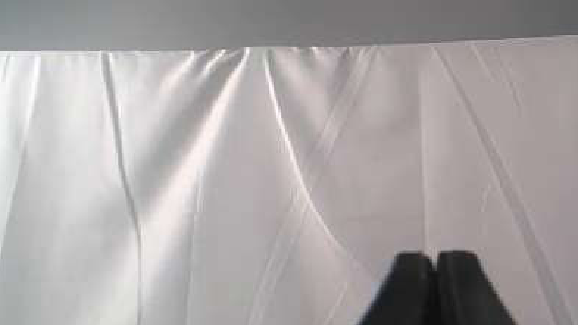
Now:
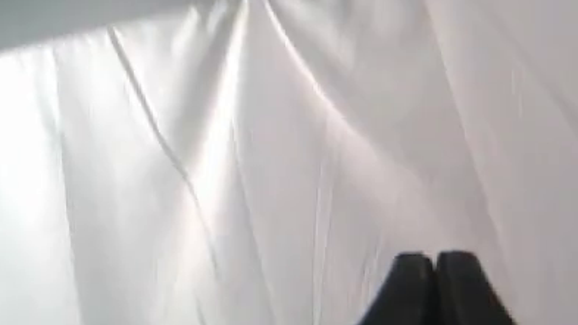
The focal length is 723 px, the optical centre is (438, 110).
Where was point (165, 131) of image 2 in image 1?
[130, 170]
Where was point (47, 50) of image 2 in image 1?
[36, 60]
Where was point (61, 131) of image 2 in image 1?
[24, 143]
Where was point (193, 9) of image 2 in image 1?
[191, 51]
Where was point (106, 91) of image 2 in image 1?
[82, 115]
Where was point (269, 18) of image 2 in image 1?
[264, 76]
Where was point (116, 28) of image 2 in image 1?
[111, 54]
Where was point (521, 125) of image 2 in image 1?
[483, 245]
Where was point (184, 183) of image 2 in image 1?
[133, 229]
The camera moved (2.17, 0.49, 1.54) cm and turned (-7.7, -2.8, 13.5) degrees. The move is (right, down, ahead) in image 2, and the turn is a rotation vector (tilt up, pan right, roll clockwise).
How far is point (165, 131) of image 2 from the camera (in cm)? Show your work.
Match in image 1: (130, 170)
Lens distortion: small
With the camera's turn undone = (130, 170) rotated by (7.7, 2.8, -13.5) degrees = (184, 138)
Parallax in x = 184 − 165 = 19 px
Pixels from centre = 184 − 438 = -254 px
Depth = (focal length × move right − pixels from centre × move ahead) / parallax = (723 × 2.17 − (-254) × 1.54) / 19 = (1568.91 − (-391.16)) / 19 = 1960.07 / 19 = 103.2 cm
